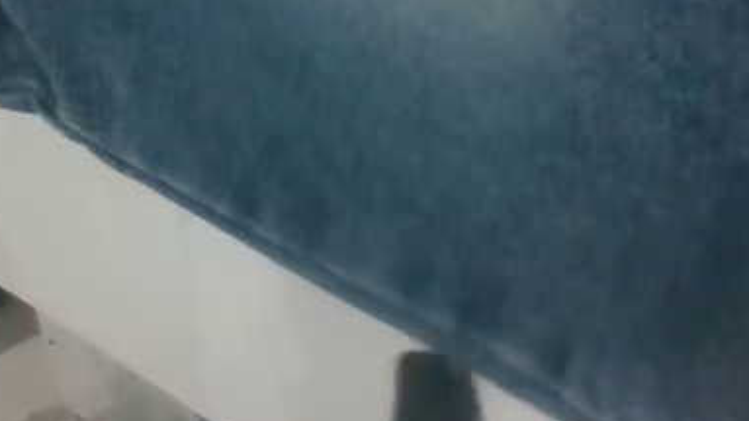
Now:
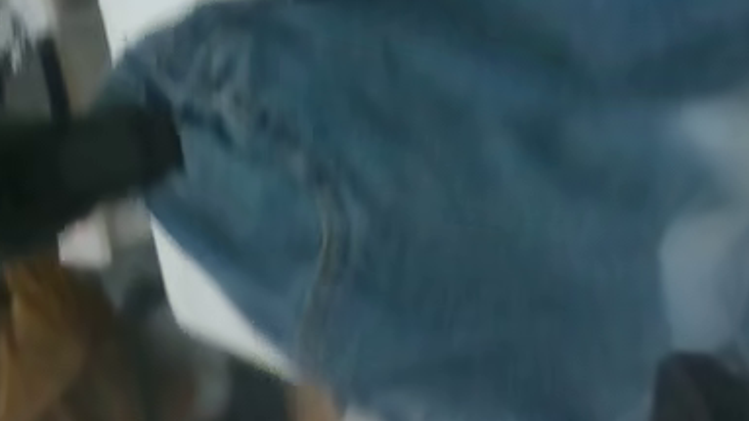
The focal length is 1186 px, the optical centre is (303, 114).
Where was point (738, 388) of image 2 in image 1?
on the gripper
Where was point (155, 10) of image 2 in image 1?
out of view
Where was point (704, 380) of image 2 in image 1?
on the gripper
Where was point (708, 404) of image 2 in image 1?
on the gripper
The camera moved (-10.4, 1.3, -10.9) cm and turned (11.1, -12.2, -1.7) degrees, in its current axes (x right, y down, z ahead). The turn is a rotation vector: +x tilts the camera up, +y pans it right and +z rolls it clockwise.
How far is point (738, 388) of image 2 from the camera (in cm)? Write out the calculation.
Same point in image 1: it moves with the camera, so can't triangulate
Depth by eye ≈ 11.4 cm
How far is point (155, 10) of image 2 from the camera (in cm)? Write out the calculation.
Same point in image 1: out of view, so can't triangulate
Depth by eye ≈ 84.2 cm
